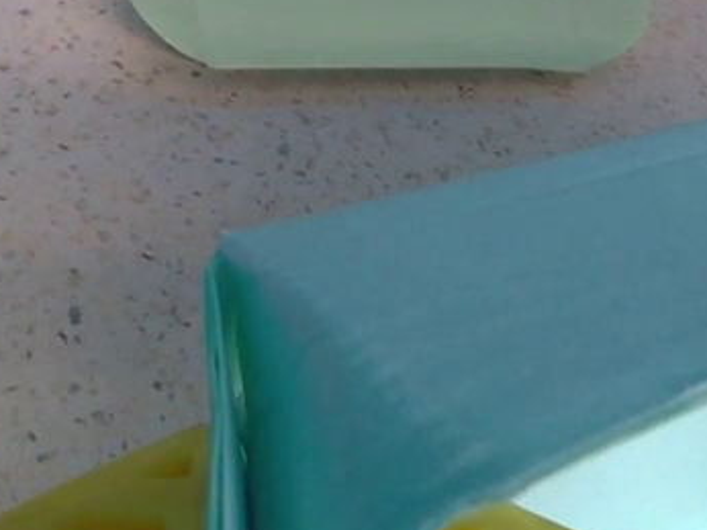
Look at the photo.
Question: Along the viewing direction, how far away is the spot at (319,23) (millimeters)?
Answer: It's 268 millimeters away.

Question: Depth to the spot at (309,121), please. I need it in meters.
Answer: Its depth is about 0.263 meters.

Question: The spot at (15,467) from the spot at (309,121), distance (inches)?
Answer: roughly 5.4 inches

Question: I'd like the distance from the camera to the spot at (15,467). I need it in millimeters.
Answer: That's 193 millimeters.

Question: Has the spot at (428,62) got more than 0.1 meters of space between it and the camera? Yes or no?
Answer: Yes.

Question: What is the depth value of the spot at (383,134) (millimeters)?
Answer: It's roughly 270 millimeters from the lens.

